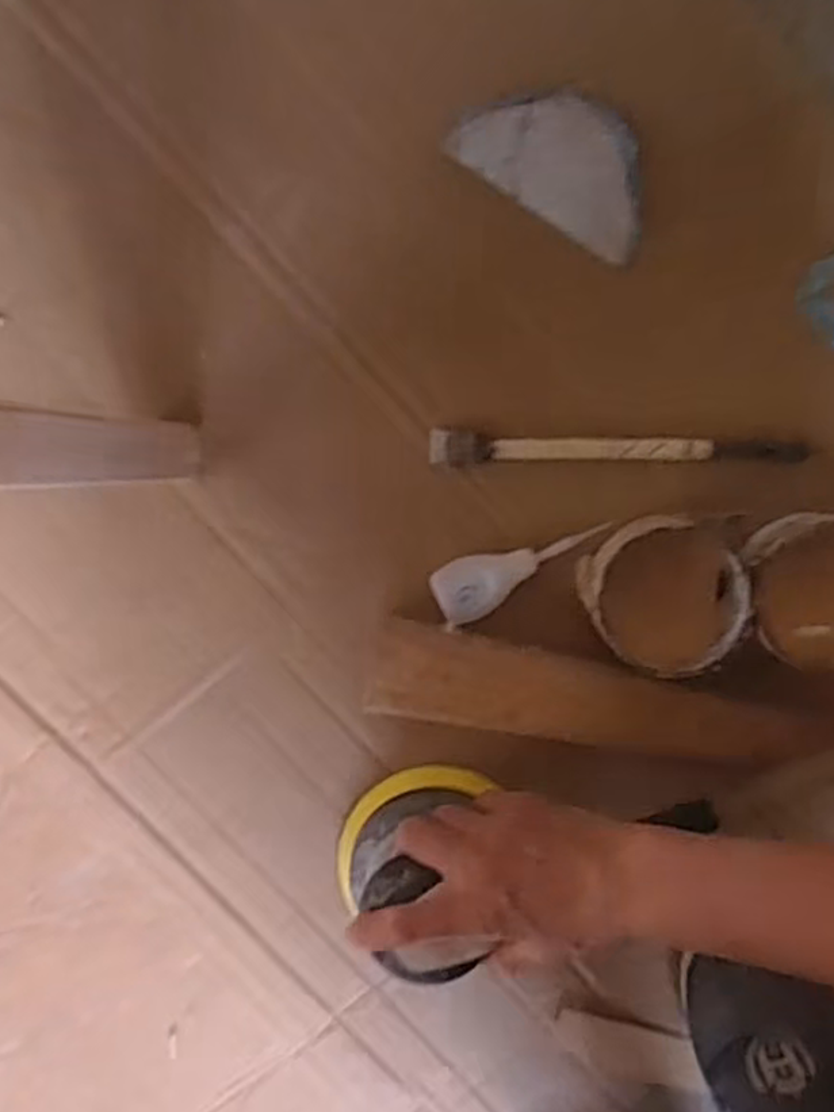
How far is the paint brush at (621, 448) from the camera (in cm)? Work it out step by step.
Edge pixels: (429, 446), (813, 448)
True size across the line of sight ~ 21.6 cm
Size in the image = sqrt((813 - 429)**2 + (448 - 446)**2) = 384 px
Focal length ~ 930 px
Depth = focal length * true size / size in the image = 930 * 21.6 / 384 = 52.3 cm
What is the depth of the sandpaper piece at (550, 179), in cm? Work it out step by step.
Edge pixels: (452, 129), (634, 252)
True size across the line of sight ~ 12.0 cm
Size in the image = sqrt((634 - 452)**2 + (252 - 129)**2) = 220 px
Depth = focal length * true size / size in the image = 930 * 12.0 / 220 = 50.7 cm
